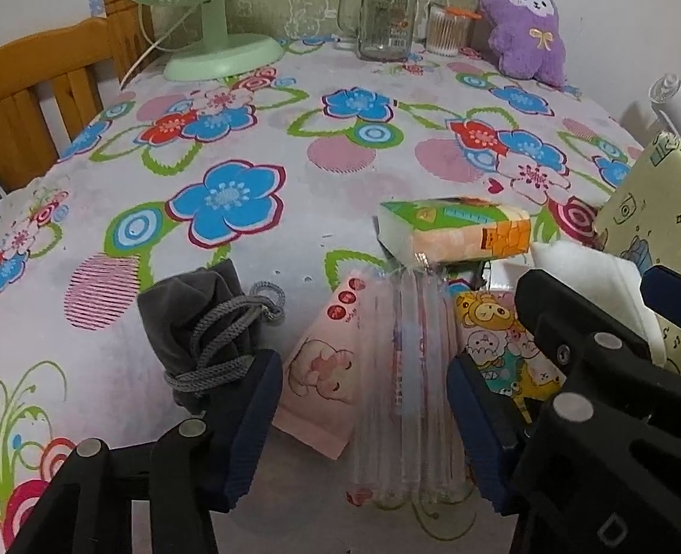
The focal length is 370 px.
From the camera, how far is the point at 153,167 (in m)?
0.26

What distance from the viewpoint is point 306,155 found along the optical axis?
0.884 feet

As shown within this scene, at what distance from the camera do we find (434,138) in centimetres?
29.3

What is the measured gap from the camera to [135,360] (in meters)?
0.16

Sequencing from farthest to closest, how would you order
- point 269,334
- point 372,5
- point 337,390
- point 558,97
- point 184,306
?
point 558,97 → point 372,5 → point 269,334 → point 337,390 → point 184,306

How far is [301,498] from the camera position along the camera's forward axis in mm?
125

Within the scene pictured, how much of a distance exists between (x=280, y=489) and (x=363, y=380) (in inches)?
2.23

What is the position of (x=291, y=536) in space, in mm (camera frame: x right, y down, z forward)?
(-20, 100, 115)

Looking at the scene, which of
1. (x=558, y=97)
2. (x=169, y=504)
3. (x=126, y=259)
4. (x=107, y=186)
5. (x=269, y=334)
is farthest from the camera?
(x=558, y=97)

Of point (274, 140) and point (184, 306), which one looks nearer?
point (184, 306)

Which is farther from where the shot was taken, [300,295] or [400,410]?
[300,295]

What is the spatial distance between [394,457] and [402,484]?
0.01 m

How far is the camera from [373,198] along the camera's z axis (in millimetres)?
238

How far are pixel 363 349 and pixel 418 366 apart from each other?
0.03 meters

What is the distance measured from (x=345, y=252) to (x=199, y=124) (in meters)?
0.21

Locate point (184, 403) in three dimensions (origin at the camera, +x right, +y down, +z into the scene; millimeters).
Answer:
(-59, 48, 125)

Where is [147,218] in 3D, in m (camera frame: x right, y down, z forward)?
(-0.131, -0.038, 0.223)

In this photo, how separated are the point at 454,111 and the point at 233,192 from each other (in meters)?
0.24

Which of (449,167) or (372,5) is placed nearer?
(449,167)

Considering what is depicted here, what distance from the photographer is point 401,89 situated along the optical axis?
1.198 feet

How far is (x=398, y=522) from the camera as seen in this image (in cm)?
11.9

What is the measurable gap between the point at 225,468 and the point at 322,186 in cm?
20.5

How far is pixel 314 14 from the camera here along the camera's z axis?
1.585 feet
